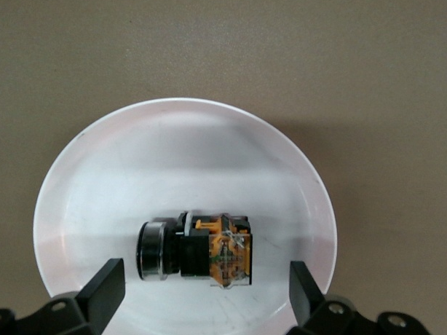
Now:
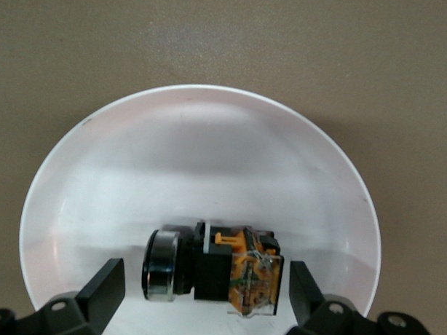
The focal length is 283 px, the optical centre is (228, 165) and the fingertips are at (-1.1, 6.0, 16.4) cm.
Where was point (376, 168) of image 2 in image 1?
[330, 156]
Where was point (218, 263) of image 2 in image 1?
[198, 244]
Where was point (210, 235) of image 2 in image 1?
[192, 222]
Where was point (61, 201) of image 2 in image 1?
[65, 205]
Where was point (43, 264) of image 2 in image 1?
[54, 261]
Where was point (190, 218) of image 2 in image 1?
[175, 210]
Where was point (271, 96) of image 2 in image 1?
[232, 103]
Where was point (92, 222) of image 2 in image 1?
[92, 221]
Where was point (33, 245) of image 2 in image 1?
[45, 245]
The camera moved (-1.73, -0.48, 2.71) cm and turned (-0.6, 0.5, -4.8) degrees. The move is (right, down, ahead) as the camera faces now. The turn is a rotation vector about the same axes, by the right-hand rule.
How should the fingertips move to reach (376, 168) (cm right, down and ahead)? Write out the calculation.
Same point in image 1: (330, 156)
Lens distortion: small
Without the rotation = (330, 156) rotated by (0.6, -0.5, 4.8) degrees = (328, 162)
Parallax in x = 328 - 376 = -48 px
Pixels from centre = 328 - 228 = 100 px
Depth = (focal length * move right - pixels from centre * move ahead) / parallax = (283 * (-1.73) - 100 * 2.71) / (-48) = (-489.59 - 271) / (-48) = -760.59 / (-48) = 15.8 cm
Right of the camera = (x - centre x) * depth / focal length = (376 - 228) * 15.8 / 283 = 8.3 cm
Down from the camera = (y - centre y) * depth / focal length = (168 - 165) * 15.8 / 283 = 0.2 cm
From the fingertips = (right, down, depth) - fingertips = (8.3, 0.2, 15.8) - (-1.1, 6.0, 16.4) = (9.4, -5.8, -0.6) cm
Between the fingers? no
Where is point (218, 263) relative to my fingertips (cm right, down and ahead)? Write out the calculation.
Same point in image 1: (198, 244)
Lens distortion: small
Without the rotation = (198, 244) rotated by (0.6, -0.5, 4.8) degrees = (189, 238)
Parallax in x = 189 - 218 = -29 px
Pixels from centre = 189 - 228 = -39 px
Depth = (focal length * move right - pixels from centre * move ahead) / parallax = (283 * (-1.73) - (-39) * 2.71) / (-29) = (-489.59 - (-105.69)) / (-29) = -383.9 / (-29) = 13.2 cm
Right of the camera = (x - centre x) * depth / focal length = (218 - 228) * 13.2 / 283 = -0.5 cm
Down from the camera = (y - centre y) * depth / focal length = (263 - 165) * 13.2 / 283 = 4.6 cm
From the fingertips = (right, down, depth) - fingertips = (-0.5, 4.6, 13.2) - (-1.1, 6.0, 16.4) = (0.6, -1.4, -3.2) cm
Between the fingers? maybe
